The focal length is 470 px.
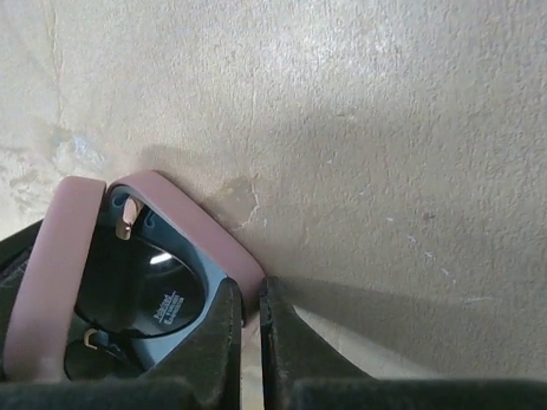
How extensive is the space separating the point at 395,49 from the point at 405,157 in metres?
0.023

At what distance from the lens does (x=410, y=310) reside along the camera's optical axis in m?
0.121

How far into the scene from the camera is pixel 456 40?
8.9 cm

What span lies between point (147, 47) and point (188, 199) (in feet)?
0.159

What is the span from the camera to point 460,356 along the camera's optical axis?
11.7 centimetres

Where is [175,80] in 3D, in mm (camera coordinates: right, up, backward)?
(-29, 37, -140)

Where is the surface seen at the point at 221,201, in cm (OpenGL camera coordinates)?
(-1.7, 0.1, -14.9)

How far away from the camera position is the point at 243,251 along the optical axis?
0.148m

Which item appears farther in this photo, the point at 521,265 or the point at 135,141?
the point at 135,141

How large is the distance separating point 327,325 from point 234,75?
79mm

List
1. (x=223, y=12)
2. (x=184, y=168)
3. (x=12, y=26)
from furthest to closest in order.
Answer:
1. (x=12, y=26)
2. (x=184, y=168)
3. (x=223, y=12)

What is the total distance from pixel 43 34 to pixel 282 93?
0.110 meters

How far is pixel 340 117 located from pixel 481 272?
0.048 meters

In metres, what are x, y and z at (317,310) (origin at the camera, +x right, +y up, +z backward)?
(0.013, -0.033, -0.143)

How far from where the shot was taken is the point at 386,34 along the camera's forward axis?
3.80 inches

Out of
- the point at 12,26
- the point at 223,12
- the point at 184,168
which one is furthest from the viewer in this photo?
the point at 12,26

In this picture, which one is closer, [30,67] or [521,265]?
[521,265]

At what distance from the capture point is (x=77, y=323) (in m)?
0.157

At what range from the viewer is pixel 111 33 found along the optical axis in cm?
14.9

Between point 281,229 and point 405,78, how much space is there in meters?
0.058

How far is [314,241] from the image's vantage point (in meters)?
0.132

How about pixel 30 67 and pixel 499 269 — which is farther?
pixel 30 67

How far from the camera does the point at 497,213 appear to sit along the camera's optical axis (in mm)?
97
